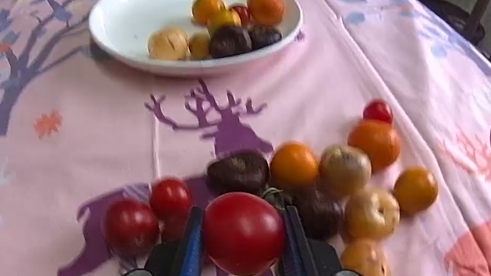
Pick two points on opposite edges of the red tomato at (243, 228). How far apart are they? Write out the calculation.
Physical span: about 3.0 cm
Endpoints: (243, 192), (243, 275)
Span in pixels = 275 - 192 = 83 px
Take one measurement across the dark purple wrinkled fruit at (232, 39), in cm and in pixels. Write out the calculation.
Physical span: about 4.0 cm
Endpoints: (209, 44), (250, 36)
Span in pixels = sqrt((250 - 209)^2 + (44 - 36)^2) = 42 px
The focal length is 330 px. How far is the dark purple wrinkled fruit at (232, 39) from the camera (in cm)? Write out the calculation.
Distance from the camera = focal length * physical span / span in pixels = 330 * 4.0 / 42 = 31.4 cm
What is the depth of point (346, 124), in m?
0.301
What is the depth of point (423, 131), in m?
0.295
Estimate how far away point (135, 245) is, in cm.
19.1
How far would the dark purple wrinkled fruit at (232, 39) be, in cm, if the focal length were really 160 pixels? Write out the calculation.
Distance from the camera = focal length * physical span / span in pixels = 160 * 4.0 / 42 = 15.2 cm
